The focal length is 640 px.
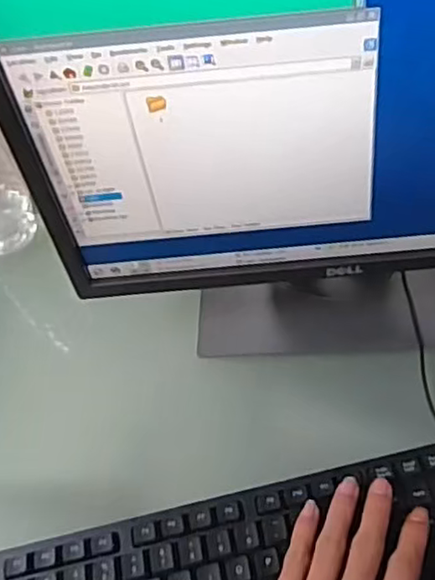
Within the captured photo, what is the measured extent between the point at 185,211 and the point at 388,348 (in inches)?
8.03

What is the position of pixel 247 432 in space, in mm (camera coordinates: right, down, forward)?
(29, 133, 599)

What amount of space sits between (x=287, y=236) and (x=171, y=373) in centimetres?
22.9

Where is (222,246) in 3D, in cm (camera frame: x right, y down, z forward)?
(0.4, -3.1, 46.5)

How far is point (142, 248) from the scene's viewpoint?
0.469 m

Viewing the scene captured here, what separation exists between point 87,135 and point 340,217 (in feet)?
0.577

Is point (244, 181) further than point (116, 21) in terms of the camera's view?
Yes

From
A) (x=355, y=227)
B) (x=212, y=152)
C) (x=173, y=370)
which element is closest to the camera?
(x=212, y=152)

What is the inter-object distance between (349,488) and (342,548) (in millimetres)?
46

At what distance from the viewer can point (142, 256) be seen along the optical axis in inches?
18.64

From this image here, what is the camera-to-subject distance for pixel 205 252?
469mm

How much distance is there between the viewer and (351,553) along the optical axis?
1.236 ft

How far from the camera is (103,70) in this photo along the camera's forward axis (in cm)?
36.8

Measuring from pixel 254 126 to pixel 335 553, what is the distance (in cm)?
26.5

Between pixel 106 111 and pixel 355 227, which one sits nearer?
pixel 106 111

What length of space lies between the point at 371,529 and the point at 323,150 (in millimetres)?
240

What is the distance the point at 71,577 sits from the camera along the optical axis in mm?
425

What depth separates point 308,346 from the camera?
1.753 feet

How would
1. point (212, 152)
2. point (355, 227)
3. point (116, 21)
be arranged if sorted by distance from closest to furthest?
point (116, 21), point (212, 152), point (355, 227)

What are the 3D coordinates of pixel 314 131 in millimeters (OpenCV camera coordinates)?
(61, -99, 394)

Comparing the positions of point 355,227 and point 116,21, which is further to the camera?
point 355,227

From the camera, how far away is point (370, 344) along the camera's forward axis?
0.521 m

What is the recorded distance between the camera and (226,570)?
1.349 feet
